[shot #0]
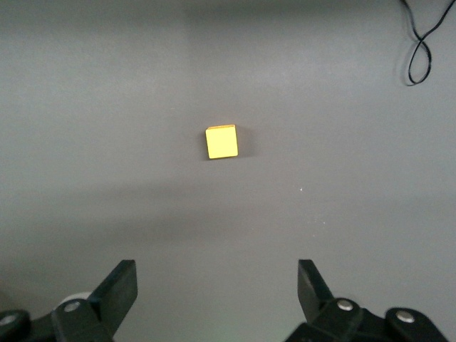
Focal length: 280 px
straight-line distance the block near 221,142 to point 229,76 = 121mm
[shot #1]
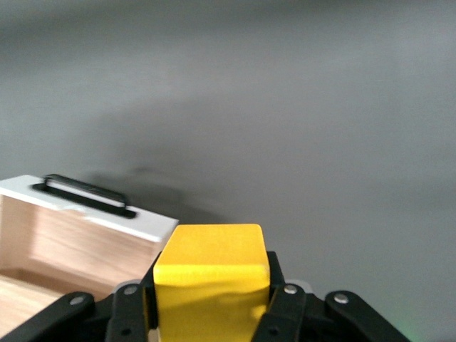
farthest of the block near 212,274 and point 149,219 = Point 149,219
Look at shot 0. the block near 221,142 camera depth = 481mm
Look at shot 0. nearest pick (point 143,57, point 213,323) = Point 143,57
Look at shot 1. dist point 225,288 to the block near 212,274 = 8mm
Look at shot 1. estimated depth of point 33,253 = 565mm
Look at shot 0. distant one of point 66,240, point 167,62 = Point 66,240
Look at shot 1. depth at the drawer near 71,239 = 544mm
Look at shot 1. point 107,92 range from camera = 576mm
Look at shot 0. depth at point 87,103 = 504mm
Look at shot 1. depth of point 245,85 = 531mm
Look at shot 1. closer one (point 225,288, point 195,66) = Point 225,288
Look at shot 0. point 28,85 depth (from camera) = 497mm
